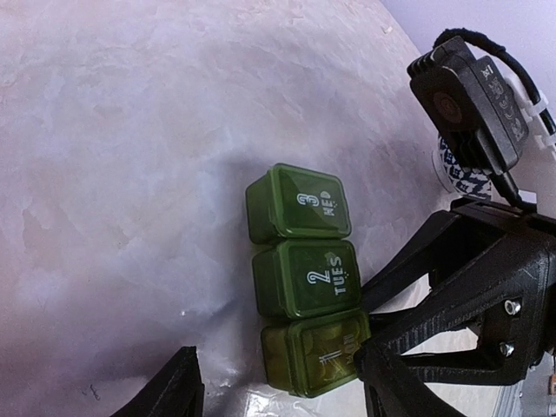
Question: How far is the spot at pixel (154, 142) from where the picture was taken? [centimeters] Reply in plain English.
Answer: The spot at pixel (154, 142) has a depth from the camera of 11.7 centimeters.

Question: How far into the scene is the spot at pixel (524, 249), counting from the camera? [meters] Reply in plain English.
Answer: Looking through the camera, the spot at pixel (524, 249) is about 0.085 meters away.

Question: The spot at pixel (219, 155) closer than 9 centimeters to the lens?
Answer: No

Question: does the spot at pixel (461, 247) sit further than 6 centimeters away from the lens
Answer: Yes

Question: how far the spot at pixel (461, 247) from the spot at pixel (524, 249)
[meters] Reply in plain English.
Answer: The 3D distance between the spot at pixel (461, 247) and the spot at pixel (524, 249) comes to 0.051 meters.

